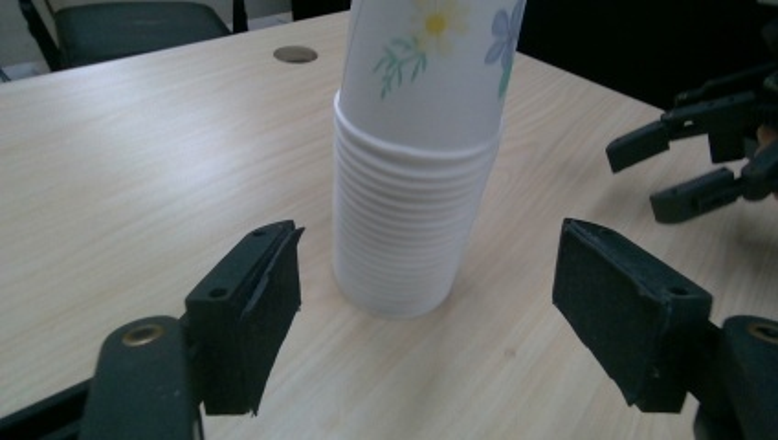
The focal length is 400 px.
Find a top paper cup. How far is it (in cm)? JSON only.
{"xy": [430, 54], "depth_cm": 12.5}
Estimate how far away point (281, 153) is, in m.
0.314
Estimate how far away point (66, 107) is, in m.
0.326
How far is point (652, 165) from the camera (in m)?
0.363
